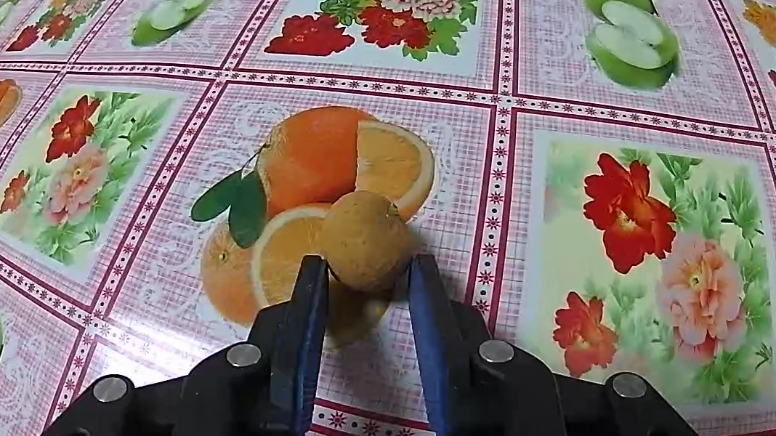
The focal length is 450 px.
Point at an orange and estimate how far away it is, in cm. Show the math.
Location: (306, 160)
Edges: (258, 170), (357, 147)
Size in pixels = √((357 - 258)² + (170 - 147)²) = 102 px
True size ≈ 3.8 cm
Distance = focal length · true size / size in pixels = 450 · 3.8 / 102 = 16.8 cm
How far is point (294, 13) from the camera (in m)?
0.22
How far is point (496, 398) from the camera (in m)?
0.07
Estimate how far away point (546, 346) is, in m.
0.11
